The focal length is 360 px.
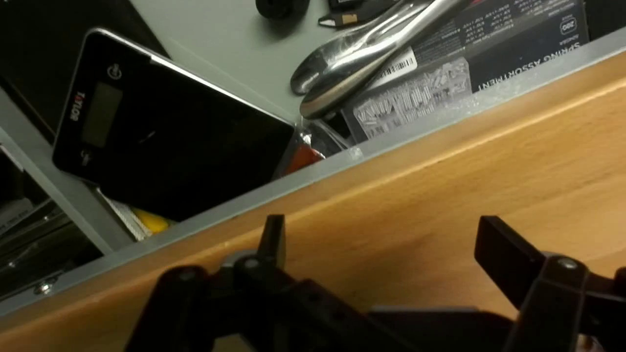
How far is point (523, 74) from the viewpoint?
0.258m

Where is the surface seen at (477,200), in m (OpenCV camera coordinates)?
(0.102, 0.014, 0.224)

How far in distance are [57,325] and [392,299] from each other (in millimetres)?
263

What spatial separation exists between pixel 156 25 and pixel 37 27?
9.2cm

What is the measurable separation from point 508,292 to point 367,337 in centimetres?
8.5

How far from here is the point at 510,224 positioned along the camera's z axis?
232mm

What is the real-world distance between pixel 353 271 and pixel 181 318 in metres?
0.176

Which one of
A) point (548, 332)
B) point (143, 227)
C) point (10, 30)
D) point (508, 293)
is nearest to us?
point (548, 332)

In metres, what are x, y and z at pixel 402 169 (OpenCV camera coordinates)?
(0.054, -0.005, 0.220)

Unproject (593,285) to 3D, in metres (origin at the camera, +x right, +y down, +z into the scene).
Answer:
(0.087, 0.033, 0.111)

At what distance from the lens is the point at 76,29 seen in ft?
0.992

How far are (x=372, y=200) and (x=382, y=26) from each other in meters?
0.169

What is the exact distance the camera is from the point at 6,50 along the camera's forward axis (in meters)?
0.308

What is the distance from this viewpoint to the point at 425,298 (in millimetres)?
261

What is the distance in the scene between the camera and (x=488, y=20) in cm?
29.2

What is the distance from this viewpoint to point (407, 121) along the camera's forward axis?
0.329 metres

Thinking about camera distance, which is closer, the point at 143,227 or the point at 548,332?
the point at 548,332

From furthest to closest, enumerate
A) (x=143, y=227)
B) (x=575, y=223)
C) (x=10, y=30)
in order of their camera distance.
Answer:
1. (x=143, y=227)
2. (x=10, y=30)
3. (x=575, y=223)

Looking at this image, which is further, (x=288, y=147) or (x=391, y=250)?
(x=288, y=147)

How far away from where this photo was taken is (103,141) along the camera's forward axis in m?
0.337

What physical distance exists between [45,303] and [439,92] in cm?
39.0

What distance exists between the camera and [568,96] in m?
0.204
